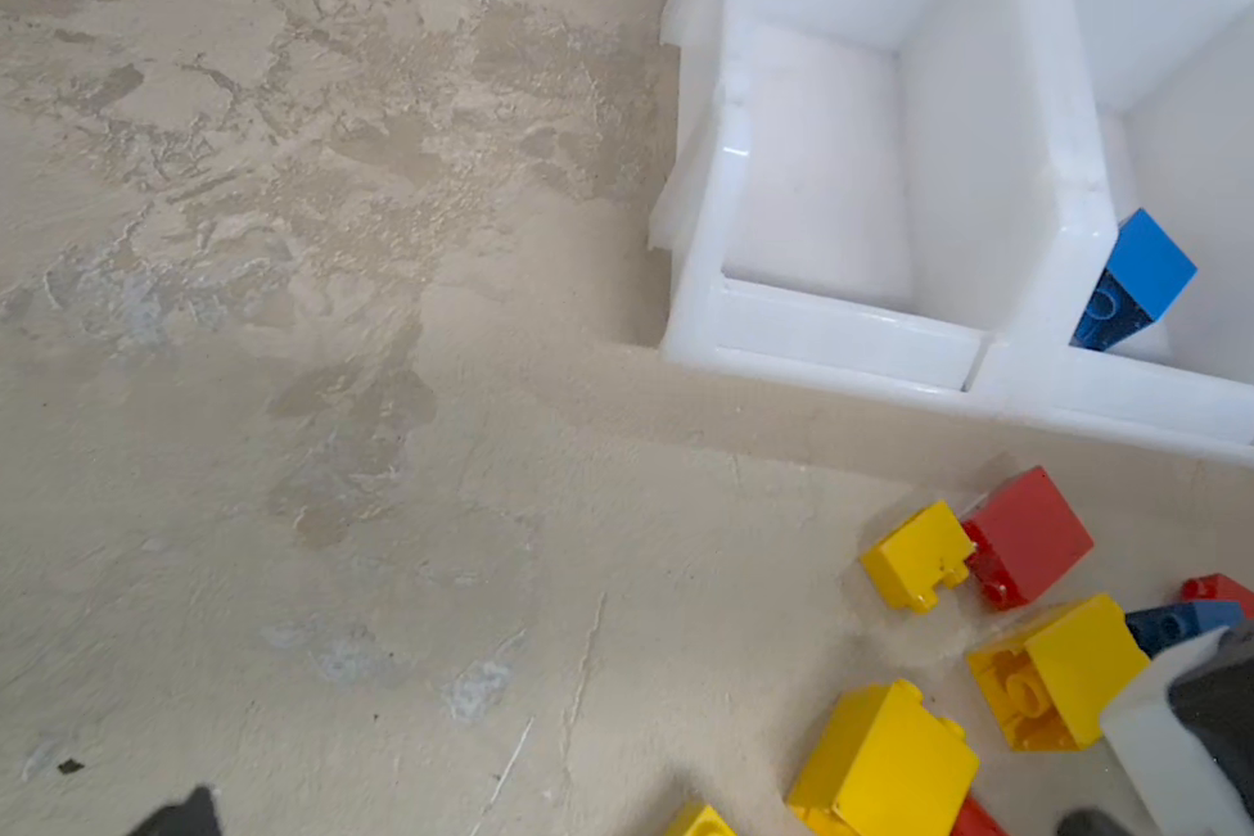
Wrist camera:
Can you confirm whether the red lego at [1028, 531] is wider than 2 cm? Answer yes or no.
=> Yes
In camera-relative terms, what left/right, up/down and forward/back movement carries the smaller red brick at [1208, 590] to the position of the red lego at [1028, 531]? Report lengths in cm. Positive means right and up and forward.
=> (-7.3, 2.3, -1.6)
